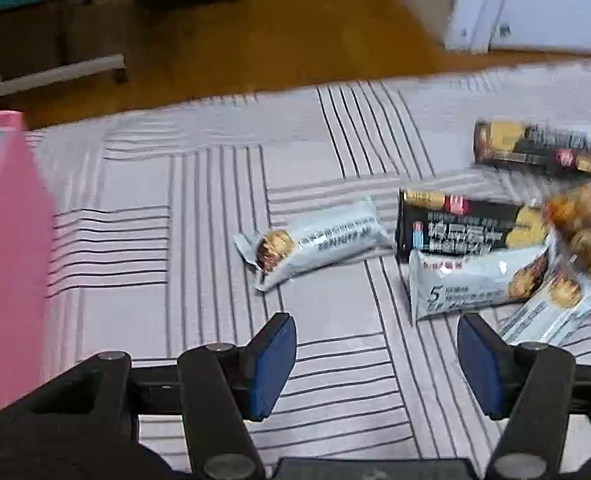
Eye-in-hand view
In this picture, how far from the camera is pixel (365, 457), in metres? 0.256
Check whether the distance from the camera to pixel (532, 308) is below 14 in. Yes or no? yes
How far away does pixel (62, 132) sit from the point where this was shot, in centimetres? 42.9
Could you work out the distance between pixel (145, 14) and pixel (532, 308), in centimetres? 147.7
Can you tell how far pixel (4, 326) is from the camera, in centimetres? 24.4
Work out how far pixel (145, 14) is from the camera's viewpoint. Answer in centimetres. 139.1
